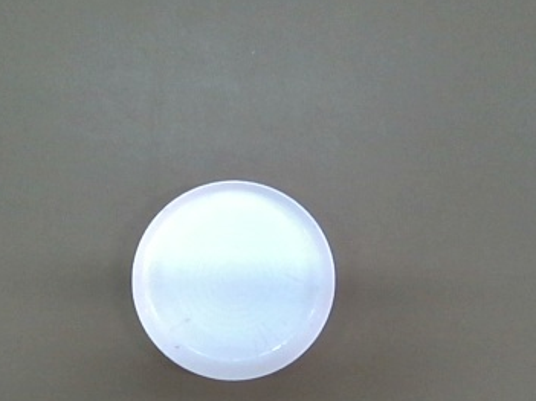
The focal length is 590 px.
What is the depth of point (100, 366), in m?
0.569
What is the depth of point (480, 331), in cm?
56.9
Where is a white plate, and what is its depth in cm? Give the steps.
Location: (232, 267)
Opposite edges: (132, 281), (333, 281)
Size in the image = 333 - 132 = 201 px
Physical size ~ 18.4 cm
Depth = focal length * physical size / size in the image = 590 * 18.4 / 201 = 54.0 cm
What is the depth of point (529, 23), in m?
0.518
